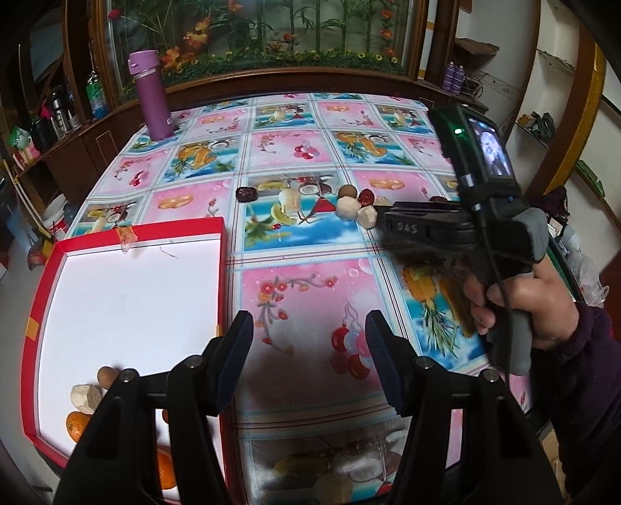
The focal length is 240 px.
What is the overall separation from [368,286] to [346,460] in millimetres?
150

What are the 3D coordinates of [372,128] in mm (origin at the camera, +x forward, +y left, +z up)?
(430, -132, 263)

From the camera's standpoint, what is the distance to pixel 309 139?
377 mm

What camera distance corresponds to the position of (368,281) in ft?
0.71

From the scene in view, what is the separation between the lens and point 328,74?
989 millimetres

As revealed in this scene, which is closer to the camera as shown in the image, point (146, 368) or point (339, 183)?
point (146, 368)

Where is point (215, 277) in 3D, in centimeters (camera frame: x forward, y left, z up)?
(21.0, 8.5, -1.9)

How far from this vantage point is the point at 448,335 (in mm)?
181

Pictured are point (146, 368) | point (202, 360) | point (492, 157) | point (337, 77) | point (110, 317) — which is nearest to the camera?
point (202, 360)

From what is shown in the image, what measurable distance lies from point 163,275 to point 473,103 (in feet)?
5.84

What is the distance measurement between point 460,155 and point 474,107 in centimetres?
163.9

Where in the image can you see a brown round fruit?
[107,376]

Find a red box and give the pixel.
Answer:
(47,271)

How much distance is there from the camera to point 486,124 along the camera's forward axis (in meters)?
0.12

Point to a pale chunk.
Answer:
(86, 396)

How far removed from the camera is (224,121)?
444 mm

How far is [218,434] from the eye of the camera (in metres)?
0.13

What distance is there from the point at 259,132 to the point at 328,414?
1.439ft

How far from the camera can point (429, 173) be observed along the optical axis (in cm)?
33.7

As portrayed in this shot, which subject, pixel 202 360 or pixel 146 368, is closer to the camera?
pixel 202 360
